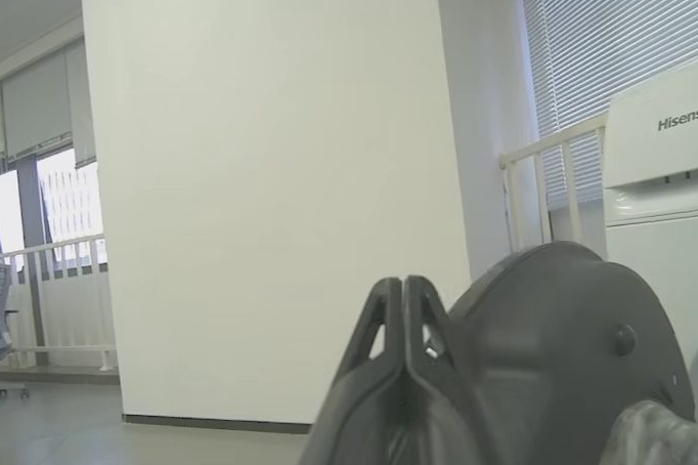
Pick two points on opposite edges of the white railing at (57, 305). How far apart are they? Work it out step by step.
Actual size ≈ 71.3 cm
Opposite edges: (51, 242), (64, 365)
Size in the image = √((64 − 51)² + (365 − 242)²) = 124 px
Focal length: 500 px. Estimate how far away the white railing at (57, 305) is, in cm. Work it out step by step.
Depth = focal length × actual size / size in the image = 500 × 71.3 / 124 = 287.5 cm
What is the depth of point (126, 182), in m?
2.184
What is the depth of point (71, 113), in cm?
297.9
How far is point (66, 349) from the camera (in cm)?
288.7
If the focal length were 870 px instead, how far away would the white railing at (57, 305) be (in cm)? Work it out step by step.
Depth = focal length × actual size / size in the image = 870 × 71.3 / 124 = 500.2 cm
